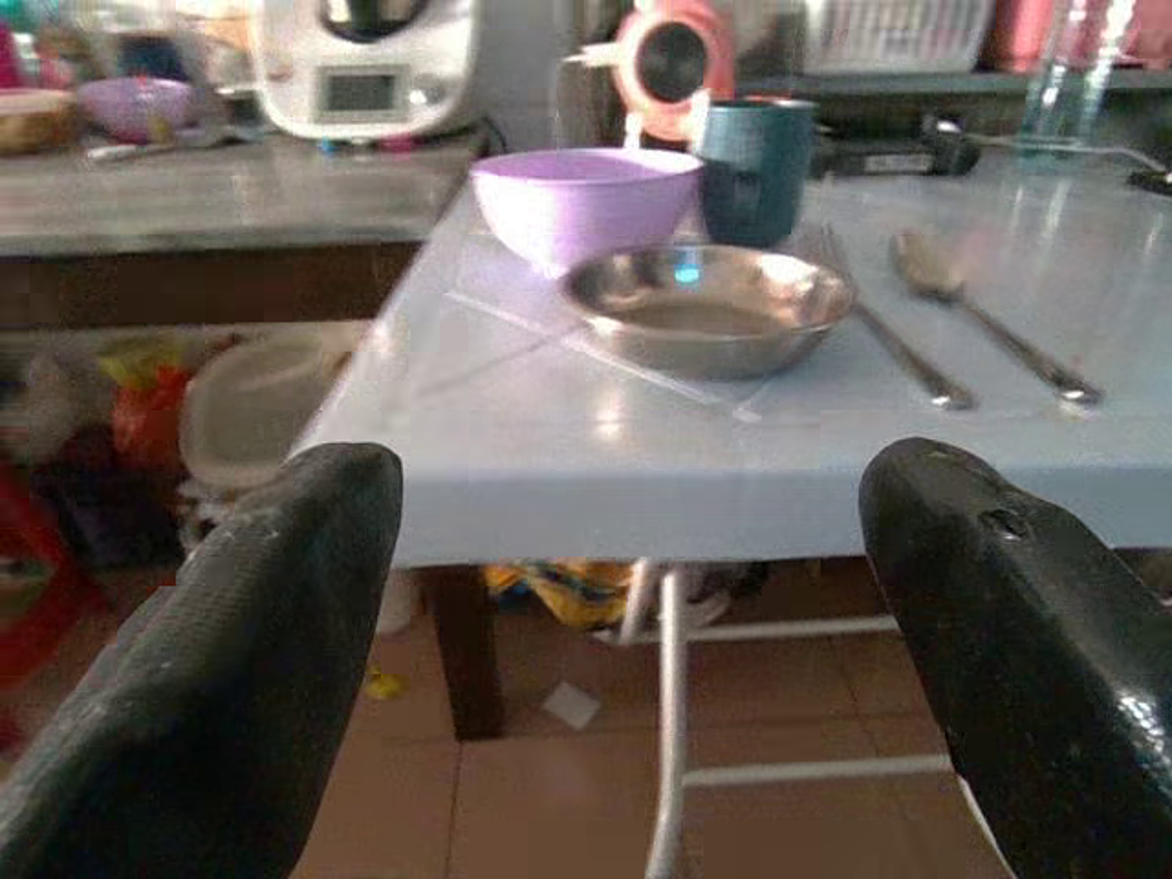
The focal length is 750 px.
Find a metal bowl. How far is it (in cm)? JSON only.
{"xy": [689, 310], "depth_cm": 40.0}
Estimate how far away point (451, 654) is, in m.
0.94
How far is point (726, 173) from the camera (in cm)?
48.1
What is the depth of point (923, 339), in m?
0.38
